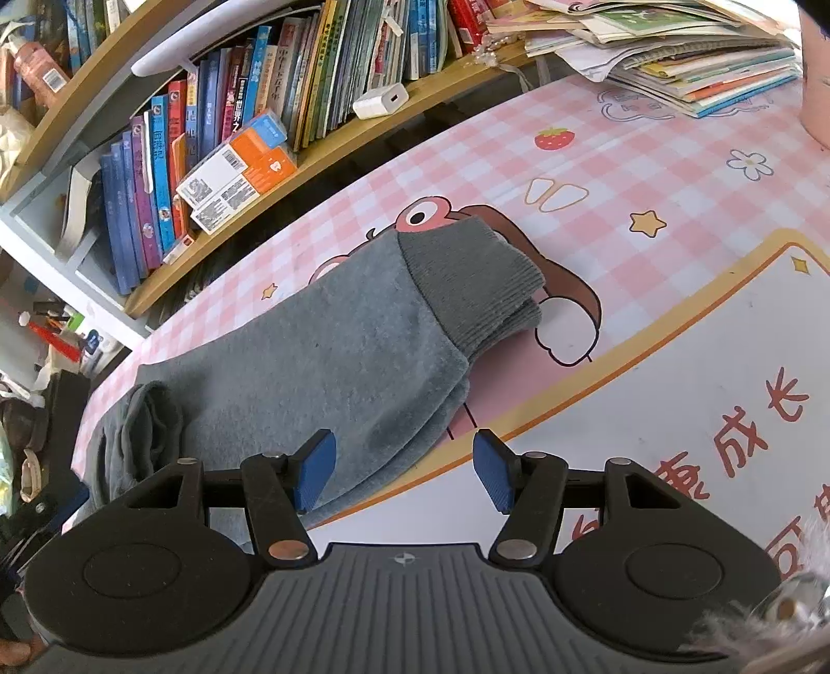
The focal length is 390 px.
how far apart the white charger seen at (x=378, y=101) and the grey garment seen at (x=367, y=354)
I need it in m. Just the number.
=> 0.313
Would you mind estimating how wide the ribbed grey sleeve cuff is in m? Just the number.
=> 0.054
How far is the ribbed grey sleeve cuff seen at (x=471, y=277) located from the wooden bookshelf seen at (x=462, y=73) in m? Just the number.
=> 0.343
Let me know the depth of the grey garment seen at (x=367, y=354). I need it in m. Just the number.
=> 0.215
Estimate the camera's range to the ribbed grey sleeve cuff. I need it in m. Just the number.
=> 0.190
